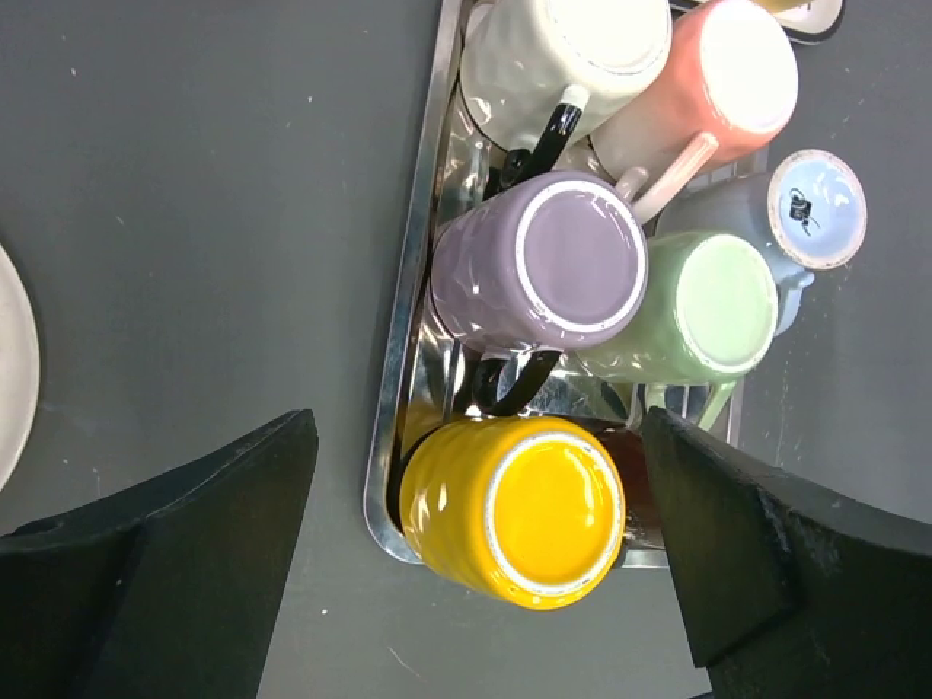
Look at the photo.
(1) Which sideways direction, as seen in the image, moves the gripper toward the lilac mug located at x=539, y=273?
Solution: right
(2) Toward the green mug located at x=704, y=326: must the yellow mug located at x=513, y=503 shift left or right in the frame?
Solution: right
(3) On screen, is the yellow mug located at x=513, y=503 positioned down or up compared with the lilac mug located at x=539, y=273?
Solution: down
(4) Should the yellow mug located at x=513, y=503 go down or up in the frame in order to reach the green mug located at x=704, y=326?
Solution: up
